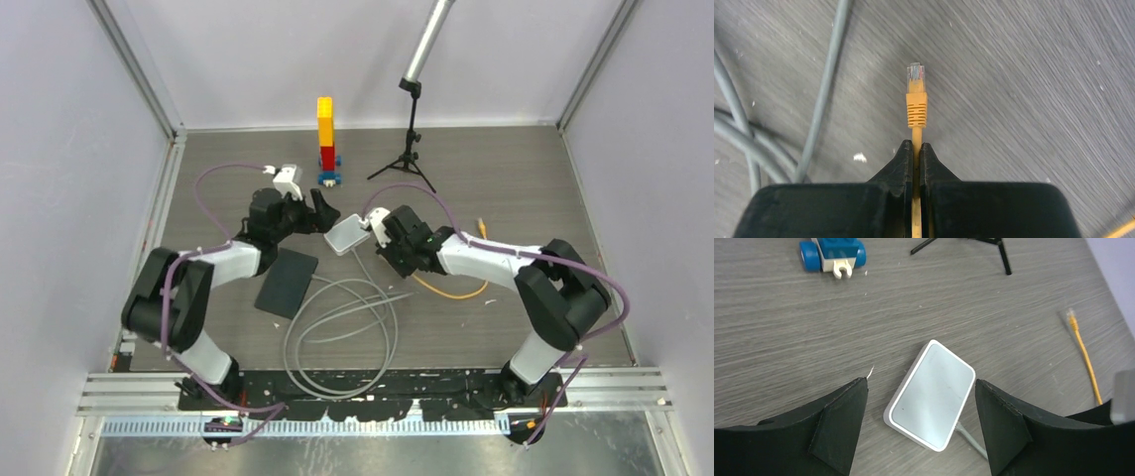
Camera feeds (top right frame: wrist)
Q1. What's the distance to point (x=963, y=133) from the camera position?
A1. Roughly 17.5 cm.

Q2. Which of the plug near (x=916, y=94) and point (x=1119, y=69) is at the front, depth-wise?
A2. The plug near (x=916, y=94).

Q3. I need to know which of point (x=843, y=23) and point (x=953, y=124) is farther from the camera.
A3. Point (x=953, y=124).

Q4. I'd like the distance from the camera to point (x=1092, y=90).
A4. Roughly 17.6 cm.

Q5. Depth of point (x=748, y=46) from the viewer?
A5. Roughly 13.7 cm.

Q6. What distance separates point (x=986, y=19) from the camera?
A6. Roughly 14.9 cm.

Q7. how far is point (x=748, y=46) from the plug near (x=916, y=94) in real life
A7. Roughly 11.3 cm.

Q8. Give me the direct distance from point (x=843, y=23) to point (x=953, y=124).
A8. Roughly 10.6 cm.

